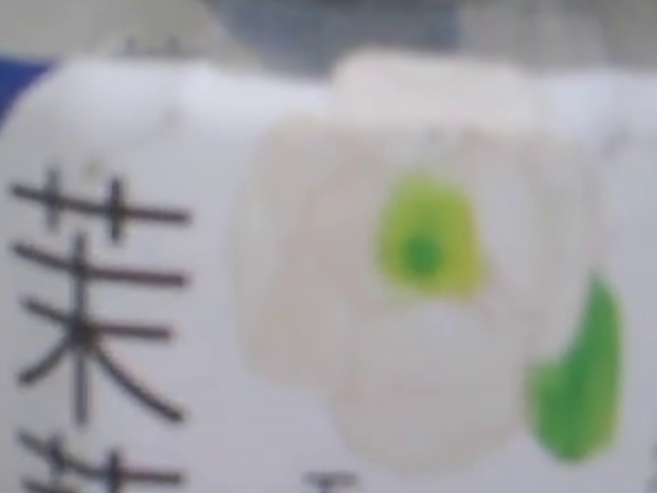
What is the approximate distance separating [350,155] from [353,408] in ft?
0.04

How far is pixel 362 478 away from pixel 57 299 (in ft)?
0.06

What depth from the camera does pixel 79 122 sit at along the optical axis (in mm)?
53

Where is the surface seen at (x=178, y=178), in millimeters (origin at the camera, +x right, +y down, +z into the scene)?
(-7, -3, 54)

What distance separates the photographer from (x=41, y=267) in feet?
0.18

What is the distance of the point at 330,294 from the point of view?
0.182ft

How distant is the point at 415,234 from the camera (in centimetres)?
5.6

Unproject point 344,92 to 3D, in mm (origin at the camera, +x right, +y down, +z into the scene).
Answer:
(1, -8, 54)

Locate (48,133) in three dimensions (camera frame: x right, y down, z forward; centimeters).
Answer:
(-1.4, -0.6, 5.4)

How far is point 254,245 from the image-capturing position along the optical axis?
55mm

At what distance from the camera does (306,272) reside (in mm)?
55

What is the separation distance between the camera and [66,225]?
5.5 centimetres

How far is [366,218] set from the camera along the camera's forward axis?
5.5 centimetres

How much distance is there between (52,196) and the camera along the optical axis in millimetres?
55
